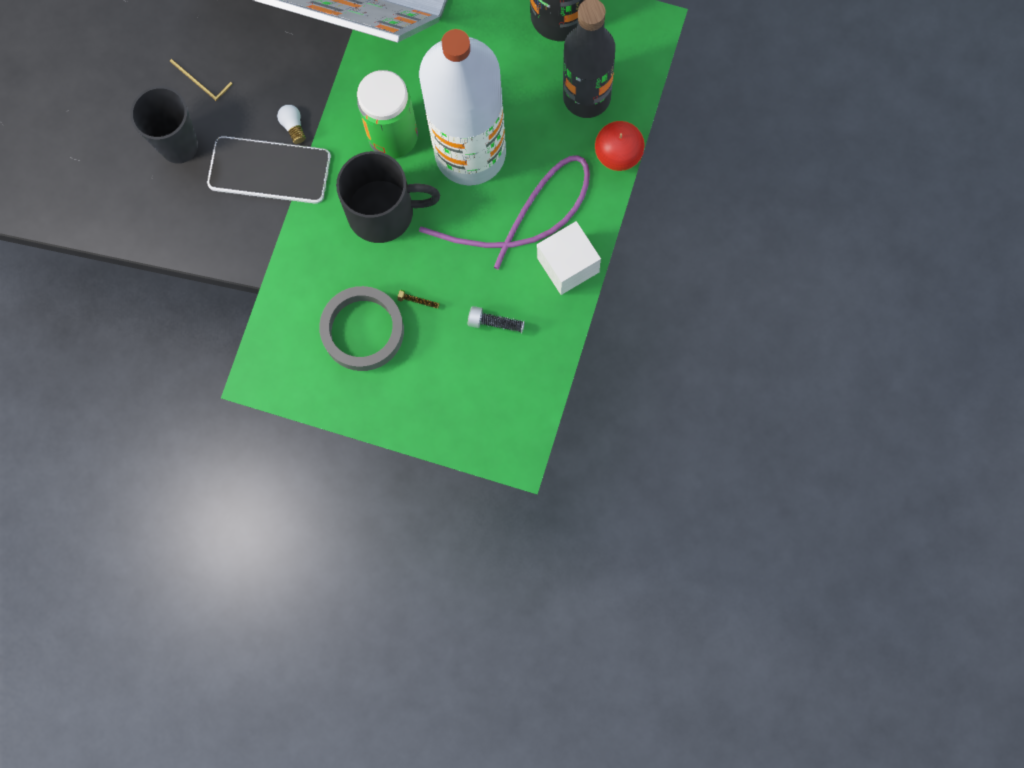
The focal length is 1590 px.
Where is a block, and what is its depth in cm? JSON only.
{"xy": [568, 258], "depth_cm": 186.8}
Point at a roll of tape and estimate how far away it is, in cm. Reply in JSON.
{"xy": [355, 297], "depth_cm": 190.1}
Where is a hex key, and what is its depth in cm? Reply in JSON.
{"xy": [199, 84], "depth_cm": 198.5}
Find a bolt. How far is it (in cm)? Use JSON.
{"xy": [416, 299], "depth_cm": 190.9}
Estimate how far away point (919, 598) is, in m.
2.449
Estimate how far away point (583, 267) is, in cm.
186.5
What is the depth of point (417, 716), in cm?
242.7
